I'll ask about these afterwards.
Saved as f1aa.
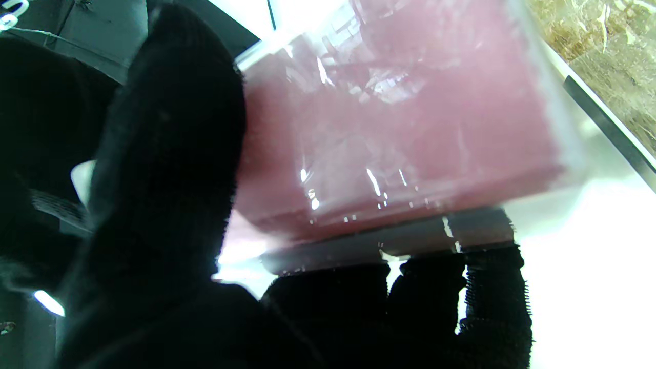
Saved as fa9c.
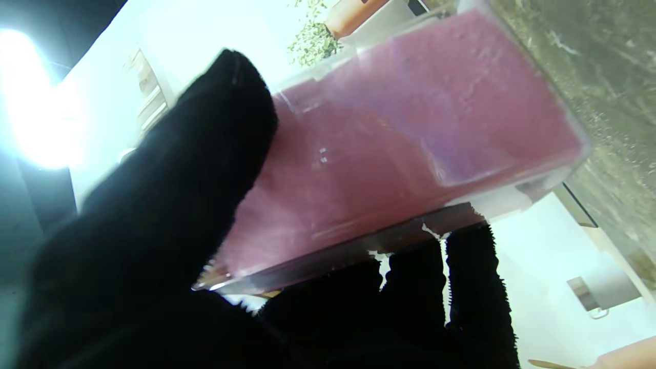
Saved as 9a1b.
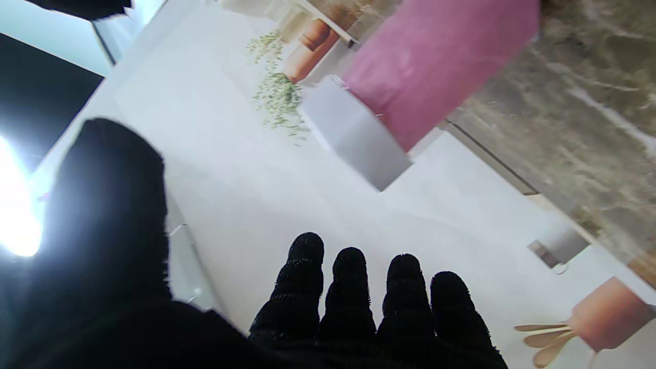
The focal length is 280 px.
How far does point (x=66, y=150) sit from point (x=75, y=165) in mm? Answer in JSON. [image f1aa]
{"answer_mm": 9}

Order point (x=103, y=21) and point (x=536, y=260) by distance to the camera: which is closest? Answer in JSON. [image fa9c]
{"answer": "point (x=536, y=260)"}

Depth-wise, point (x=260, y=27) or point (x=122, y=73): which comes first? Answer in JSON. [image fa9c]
{"answer": "point (x=260, y=27)"}

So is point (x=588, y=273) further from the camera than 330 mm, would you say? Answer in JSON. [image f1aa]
{"answer": true}

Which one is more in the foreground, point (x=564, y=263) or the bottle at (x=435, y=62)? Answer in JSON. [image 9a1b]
{"answer": "bottle at (x=435, y=62)"}

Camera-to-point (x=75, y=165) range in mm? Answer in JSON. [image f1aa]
{"answer_mm": 145}

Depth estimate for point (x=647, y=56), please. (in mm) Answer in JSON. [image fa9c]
{"answer_mm": 141}

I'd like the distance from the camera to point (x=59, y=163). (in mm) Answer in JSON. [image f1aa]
{"answer_mm": 141}

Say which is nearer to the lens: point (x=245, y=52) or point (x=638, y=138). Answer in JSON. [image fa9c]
{"answer": "point (x=638, y=138)"}

